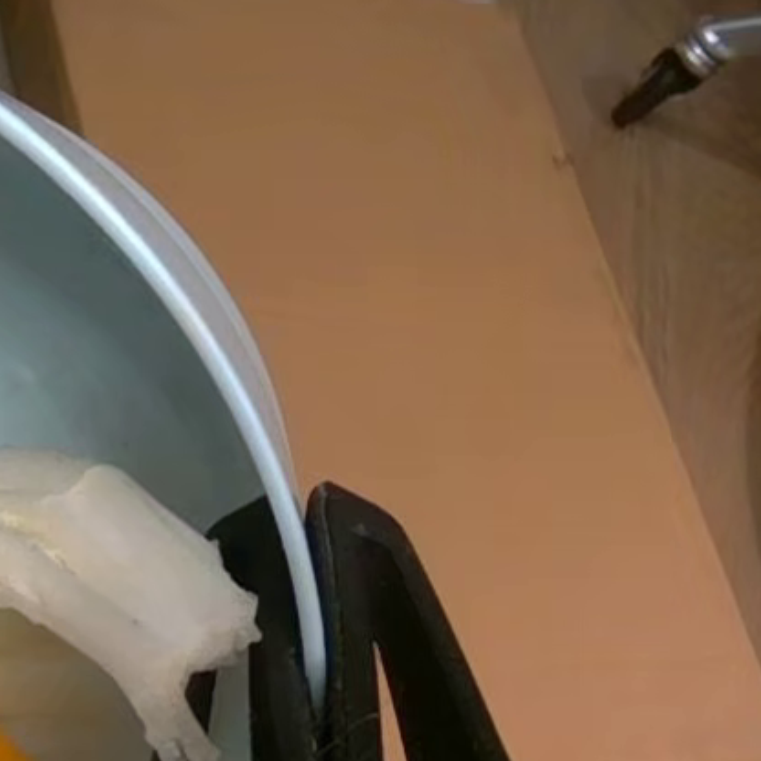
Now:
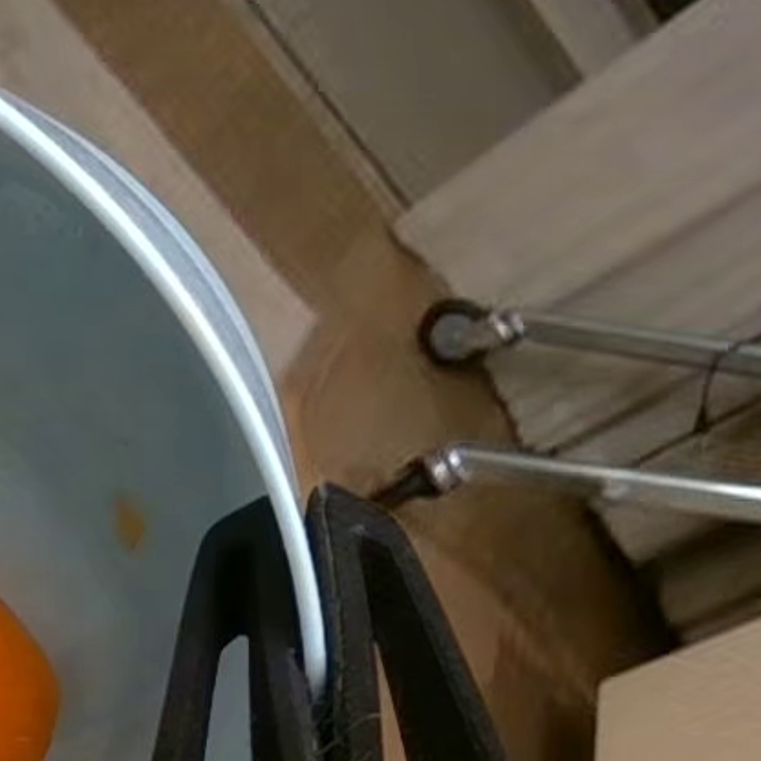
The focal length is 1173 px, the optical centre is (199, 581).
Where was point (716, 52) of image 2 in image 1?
out of view
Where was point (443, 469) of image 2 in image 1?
[699, 52]
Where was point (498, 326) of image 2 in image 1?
out of view
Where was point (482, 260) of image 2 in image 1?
out of view
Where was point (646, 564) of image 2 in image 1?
out of view
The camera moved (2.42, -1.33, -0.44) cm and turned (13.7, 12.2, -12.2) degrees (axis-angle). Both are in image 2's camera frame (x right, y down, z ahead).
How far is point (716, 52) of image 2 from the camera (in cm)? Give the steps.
In image 1: out of view, so can't triangulate
Depth by eye ~ 139.4 cm
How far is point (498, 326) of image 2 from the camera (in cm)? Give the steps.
In image 1: out of view, so can't triangulate
Depth by eye ~ 148.0 cm
